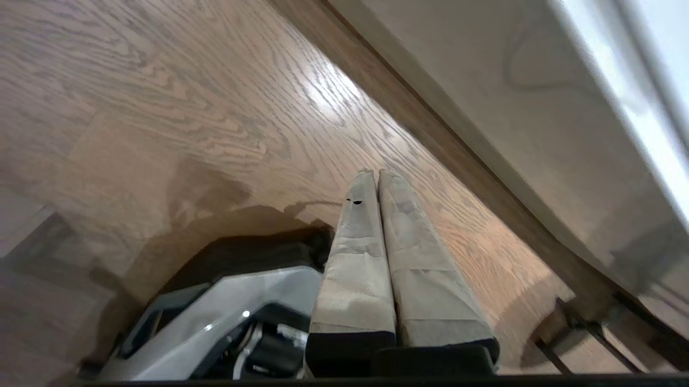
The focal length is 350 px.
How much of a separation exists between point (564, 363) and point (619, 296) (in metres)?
0.318

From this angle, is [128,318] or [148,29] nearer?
[148,29]

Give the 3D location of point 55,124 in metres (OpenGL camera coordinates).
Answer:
(-0.548, 0.144, -0.665)

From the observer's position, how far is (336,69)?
71.9 cm

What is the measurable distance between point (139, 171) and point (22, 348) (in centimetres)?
54.7

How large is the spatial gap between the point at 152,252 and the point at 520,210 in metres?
0.963

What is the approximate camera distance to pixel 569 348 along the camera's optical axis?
4.231ft

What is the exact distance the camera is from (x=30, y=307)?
0.800 metres

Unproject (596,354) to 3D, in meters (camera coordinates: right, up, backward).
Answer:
(0.972, -0.595, -1.344)

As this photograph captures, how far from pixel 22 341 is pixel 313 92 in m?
0.894

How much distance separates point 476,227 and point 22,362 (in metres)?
1.194

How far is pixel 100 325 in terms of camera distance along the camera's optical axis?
0.860 metres

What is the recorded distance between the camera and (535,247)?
1072mm

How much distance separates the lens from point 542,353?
4.315 ft

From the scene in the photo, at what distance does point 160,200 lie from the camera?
763 millimetres

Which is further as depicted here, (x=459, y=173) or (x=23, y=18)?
(x=459, y=173)

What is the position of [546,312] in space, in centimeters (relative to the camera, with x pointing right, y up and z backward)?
(70.6, -39.3, -122.1)

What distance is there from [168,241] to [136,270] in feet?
0.355

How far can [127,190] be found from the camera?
739 millimetres

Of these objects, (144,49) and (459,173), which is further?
(459,173)

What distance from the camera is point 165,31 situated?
2.064 ft
